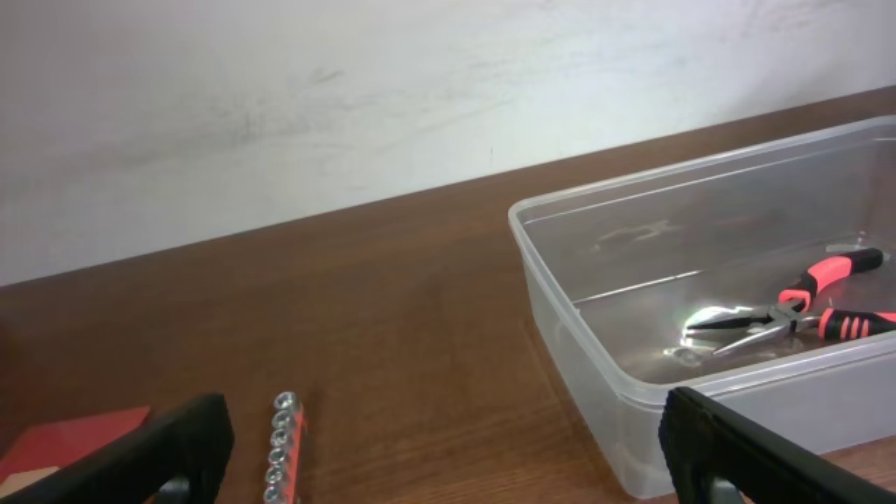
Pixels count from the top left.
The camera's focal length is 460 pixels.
Q1. With depth held fixed, what translation aligns the gripper with the rail at (280,448)?
A1. 10.3 cm left, then 15.8 cm down

Q2. Which side of the fingers is the container at (588,349) on, and how far over?
A2. 6.5 cm right

Q3. How far laterally do the gripper fingers have to travel to be aligned with the pliers at (802,303)?
A3. 24.8 cm right

Q4. So how far away from us is the pliers at (802,303) in this picture?
A4. 31.5 cm

Q5. fingertips to the container at (588,349), forward component along the gripper's axis only?
A5. 10.0 cm

Q6. Forward distance along the gripper's axis, fingertips to the rail at (280,448)?
A6. 12.6 cm

